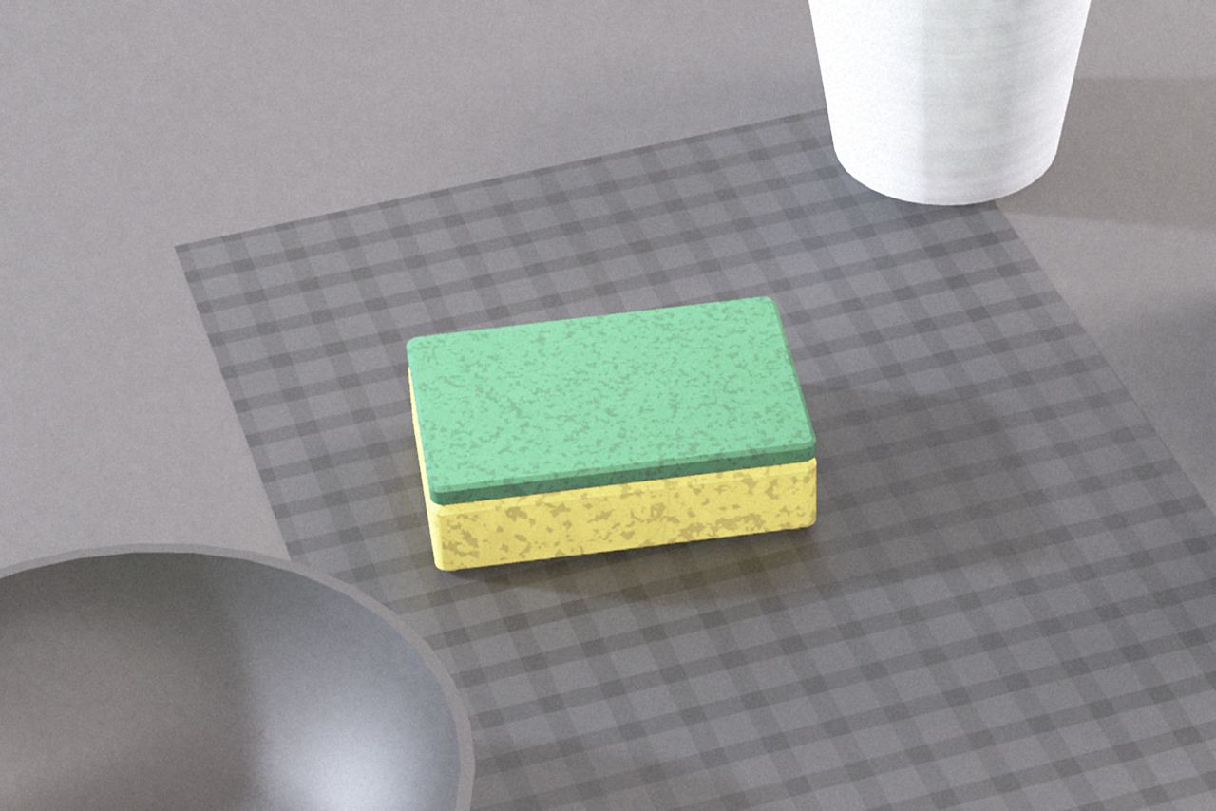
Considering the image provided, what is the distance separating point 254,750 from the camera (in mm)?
789

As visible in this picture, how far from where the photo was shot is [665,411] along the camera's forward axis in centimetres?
84.8

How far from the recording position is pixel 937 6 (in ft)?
2.969

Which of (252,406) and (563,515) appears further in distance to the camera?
(252,406)

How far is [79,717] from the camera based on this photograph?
31.25 inches

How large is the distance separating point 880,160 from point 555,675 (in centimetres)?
20.5

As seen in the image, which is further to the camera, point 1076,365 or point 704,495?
point 1076,365

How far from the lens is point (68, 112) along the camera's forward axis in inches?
39.67

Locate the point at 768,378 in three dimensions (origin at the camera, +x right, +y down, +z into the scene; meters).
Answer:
(0.039, -0.007, 0.856)

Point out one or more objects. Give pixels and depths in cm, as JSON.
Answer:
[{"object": "sponge", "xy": [611, 433], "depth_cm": 84.2}]

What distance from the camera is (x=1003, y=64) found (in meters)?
0.921

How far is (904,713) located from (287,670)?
140mm

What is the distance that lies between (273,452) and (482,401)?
63mm

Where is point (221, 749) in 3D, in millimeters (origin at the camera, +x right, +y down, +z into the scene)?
(-86, 77, 791)

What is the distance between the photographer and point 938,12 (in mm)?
906

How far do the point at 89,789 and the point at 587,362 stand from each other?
0.541 feet

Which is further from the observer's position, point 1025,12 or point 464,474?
point 1025,12

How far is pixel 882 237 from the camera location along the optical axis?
3.101ft
